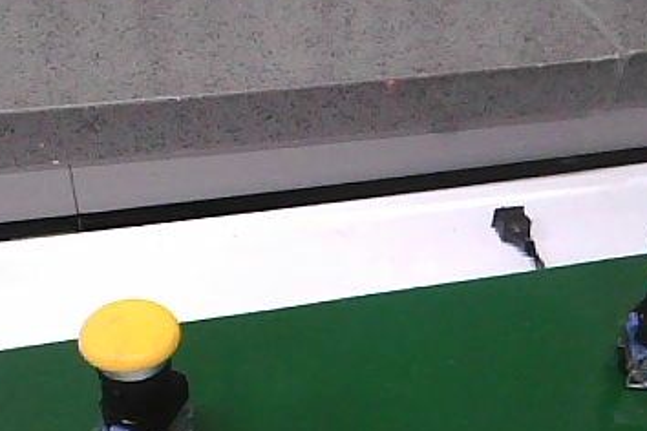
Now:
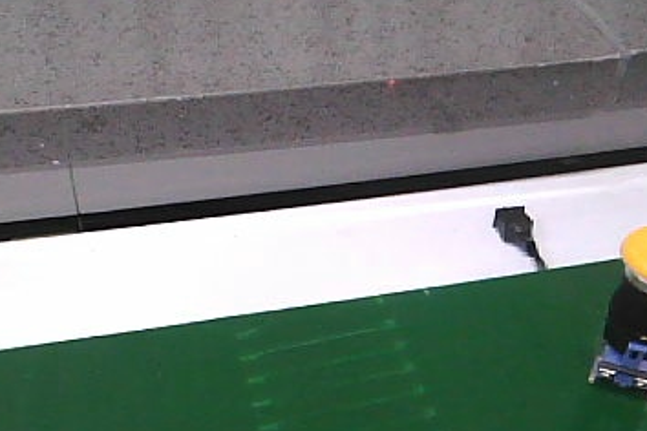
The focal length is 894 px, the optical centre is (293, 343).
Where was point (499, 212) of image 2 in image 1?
[498, 212]
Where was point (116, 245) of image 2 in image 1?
[115, 245]
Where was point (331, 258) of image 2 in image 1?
[330, 258]
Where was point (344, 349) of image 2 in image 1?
[343, 348]
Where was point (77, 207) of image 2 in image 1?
[76, 207]
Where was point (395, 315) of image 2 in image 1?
[394, 314]
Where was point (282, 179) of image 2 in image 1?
[281, 179]
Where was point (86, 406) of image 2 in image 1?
[86, 405]
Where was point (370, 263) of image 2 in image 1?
[369, 263]
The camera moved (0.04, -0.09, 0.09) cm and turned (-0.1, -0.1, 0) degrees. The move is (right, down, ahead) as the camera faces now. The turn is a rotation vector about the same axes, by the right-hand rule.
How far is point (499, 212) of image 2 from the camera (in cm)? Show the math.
Match in image 1: (498, 212)
Lens distortion: small
Corrected for the turn = (498, 212) rotated by (0.1, 0.1, 0) degrees = (500, 210)
Parallax in y = 210 - 212 = -2 px, too small to triangulate
Depth: about 62.0 cm
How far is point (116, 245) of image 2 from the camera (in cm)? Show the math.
Match in image 1: (115, 245)
Lens distortion: small
Corrected for the turn = (115, 245) rotated by (0.1, 0.1, 0) degrees = (117, 243)
Parallax in y = 243 - 245 = -2 px, too small to triangulate
Depth: about 60.6 cm
